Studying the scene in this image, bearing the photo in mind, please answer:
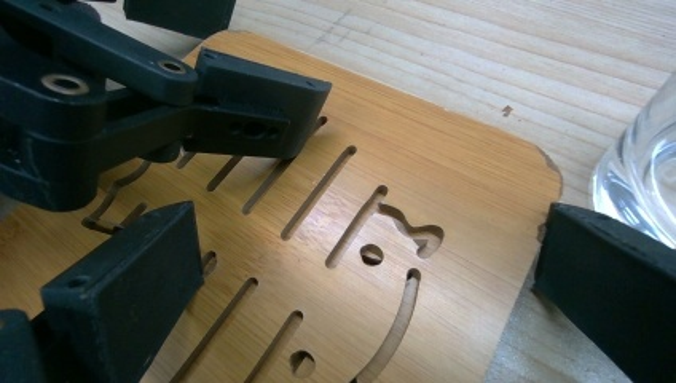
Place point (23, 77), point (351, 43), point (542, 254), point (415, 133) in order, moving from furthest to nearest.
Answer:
point (351, 43)
point (415, 133)
point (542, 254)
point (23, 77)

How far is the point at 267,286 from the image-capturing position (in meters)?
0.093

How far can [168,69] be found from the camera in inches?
2.44

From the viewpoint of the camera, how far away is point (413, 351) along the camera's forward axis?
0.082 m

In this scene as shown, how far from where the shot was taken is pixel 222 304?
86 millimetres

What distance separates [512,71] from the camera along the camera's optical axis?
0.435 feet

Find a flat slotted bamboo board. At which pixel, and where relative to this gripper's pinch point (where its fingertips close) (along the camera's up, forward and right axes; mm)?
(383, 160), offset (16, -9, 5)

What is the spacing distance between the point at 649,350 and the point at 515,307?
33mm

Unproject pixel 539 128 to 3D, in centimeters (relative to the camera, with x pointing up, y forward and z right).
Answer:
(2.2, 11.8, 7.0)

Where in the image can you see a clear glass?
[638, 174]

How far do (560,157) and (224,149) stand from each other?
10.4 centimetres

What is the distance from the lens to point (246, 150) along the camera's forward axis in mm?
84

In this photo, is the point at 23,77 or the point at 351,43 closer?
the point at 23,77

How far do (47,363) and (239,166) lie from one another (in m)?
0.061

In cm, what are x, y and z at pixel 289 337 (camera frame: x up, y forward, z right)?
(-3.7, 8.7, -1.2)

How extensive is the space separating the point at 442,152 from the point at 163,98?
0.077 metres

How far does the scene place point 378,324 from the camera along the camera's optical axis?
0.280 ft

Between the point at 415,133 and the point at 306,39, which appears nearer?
the point at 415,133

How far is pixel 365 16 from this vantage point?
0.157 metres
